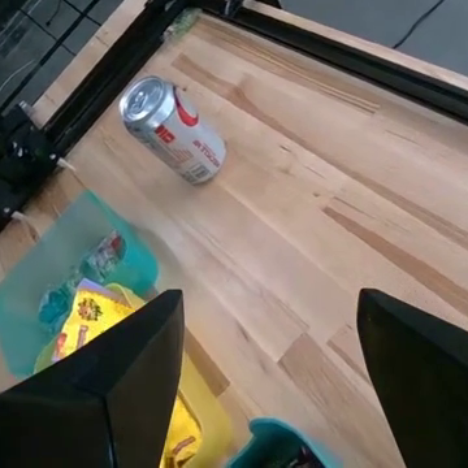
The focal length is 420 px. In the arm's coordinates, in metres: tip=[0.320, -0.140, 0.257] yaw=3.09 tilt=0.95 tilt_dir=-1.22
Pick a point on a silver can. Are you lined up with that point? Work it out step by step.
Silver can: pixel (172, 124)
Going straight down, the gripper lands at: (416, 403)
Offset right in the image: about -0.164 m
Offset up in the image: about 0.254 m
Image right, in the arm's axes = (cos(yaw), sin(yaw)) = (cos(3.09), sin(3.09)) = (-0.999, 0.052)
Image up, in the arm's axes = (-sin(yaw), cos(yaw)) = (-0.052, -0.999)
Move = offset right * image right + offset up * image up = -0.164 * (-0.999, 0.052) + 0.254 * (-0.052, -0.999) = (0.151, -0.262) m
Target = tip + move = (0.320, -0.140) + (0.151, -0.262) = (0.471, -0.402) m
Distance to move = sqrt(0.151^2 + (-0.262)^2) = 0.302 m
Lined up (within 0.02 m)? 0.302 >= 0.02, so no
